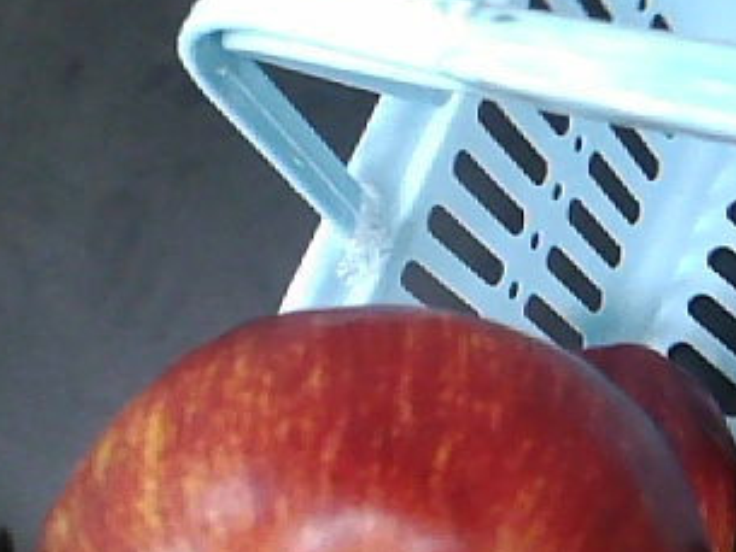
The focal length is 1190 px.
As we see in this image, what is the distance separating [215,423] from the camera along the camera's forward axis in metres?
0.104

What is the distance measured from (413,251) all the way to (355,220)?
0.025 meters

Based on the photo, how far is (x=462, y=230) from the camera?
32.9cm

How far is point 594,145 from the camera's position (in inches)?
14.43

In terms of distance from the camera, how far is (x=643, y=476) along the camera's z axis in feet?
0.348

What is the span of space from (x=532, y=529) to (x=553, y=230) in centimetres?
26.8

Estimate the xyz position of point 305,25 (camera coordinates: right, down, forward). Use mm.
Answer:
(-10, -39, 188)

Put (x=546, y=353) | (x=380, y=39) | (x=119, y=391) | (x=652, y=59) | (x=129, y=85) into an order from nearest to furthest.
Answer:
(x=546, y=353), (x=652, y=59), (x=380, y=39), (x=119, y=391), (x=129, y=85)

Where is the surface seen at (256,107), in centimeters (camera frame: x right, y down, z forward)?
(-2.3, -3.4, 24.4)

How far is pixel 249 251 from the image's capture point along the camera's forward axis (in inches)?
19.74

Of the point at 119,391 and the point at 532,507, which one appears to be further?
the point at 119,391

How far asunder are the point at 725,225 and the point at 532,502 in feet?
1.079

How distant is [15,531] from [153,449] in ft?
1.359

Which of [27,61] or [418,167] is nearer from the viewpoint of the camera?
[418,167]

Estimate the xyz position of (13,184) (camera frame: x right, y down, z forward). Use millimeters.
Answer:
(-169, -43, 576)

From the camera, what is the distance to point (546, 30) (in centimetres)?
16.6

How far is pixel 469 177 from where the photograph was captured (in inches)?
12.82

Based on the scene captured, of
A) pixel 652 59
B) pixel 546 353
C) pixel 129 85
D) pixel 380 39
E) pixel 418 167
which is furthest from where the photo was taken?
pixel 129 85

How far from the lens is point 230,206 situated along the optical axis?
0.516 m

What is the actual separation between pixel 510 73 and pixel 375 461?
8.4 centimetres

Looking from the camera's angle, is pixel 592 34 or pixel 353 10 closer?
pixel 592 34

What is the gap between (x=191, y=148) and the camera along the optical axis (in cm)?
54.0

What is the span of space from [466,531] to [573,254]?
0.283 m
